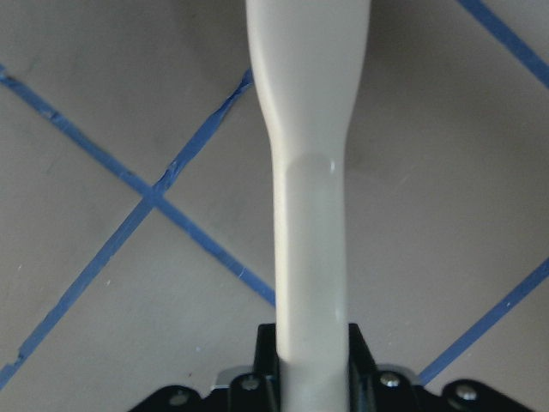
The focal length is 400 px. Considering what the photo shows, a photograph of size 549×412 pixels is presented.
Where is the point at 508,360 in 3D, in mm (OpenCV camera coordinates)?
(169, 112, 289)

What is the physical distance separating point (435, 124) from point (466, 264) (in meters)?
0.10

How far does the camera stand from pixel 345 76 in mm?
128

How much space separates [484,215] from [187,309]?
8.74 inches

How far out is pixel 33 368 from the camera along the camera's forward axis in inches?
12.47

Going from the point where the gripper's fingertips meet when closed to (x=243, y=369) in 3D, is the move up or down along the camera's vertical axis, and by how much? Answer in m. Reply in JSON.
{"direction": "down", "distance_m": 0.066}

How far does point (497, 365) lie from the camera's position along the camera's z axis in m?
0.29

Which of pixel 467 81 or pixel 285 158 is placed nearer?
pixel 285 158

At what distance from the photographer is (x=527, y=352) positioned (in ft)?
0.94

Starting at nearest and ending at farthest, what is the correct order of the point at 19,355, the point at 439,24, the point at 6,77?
the point at 439,24 < the point at 6,77 < the point at 19,355

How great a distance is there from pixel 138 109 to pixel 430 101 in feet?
0.64

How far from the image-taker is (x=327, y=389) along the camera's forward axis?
12.6 cm

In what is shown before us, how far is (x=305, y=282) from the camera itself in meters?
0.12

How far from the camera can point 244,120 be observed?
27.0cm

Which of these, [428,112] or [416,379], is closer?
[428,112]

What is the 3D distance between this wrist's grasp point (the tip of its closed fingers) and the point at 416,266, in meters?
0.15

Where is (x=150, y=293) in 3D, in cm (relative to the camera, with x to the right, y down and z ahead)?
(-9.4, 6.5, 29.8)

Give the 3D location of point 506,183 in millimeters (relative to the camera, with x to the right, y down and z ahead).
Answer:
(154, -16, 267)

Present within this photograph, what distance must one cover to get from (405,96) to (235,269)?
167mm

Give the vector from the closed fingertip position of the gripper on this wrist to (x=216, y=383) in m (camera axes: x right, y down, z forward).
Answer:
(-0.058, 0.077, 0.144)

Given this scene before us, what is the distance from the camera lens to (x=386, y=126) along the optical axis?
10.44 inches

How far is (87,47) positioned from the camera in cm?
26.8

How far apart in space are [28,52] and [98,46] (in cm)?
5.0

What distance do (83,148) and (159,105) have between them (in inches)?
2.49

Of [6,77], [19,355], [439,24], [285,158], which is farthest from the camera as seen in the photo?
[19,355]

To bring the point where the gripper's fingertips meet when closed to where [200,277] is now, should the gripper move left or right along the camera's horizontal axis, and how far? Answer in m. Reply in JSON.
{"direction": "left", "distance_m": 0.069}

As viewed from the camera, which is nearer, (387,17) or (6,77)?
(387,17)
